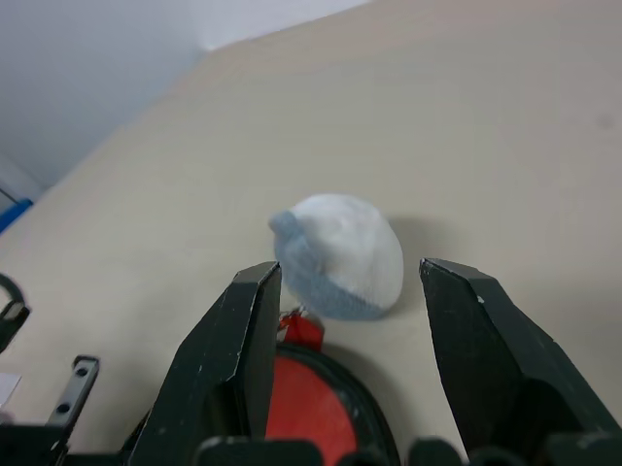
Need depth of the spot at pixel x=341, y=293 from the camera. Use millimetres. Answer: 191
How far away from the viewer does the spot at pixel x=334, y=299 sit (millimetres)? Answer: 195
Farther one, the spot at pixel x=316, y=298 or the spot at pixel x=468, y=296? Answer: spot at pixel x=316, y=298
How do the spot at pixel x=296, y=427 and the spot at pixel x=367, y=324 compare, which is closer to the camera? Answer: spot at pixel x=296, y=427
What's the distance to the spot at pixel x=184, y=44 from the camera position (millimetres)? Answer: 869
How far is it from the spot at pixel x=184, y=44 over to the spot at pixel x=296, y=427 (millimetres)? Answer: 902
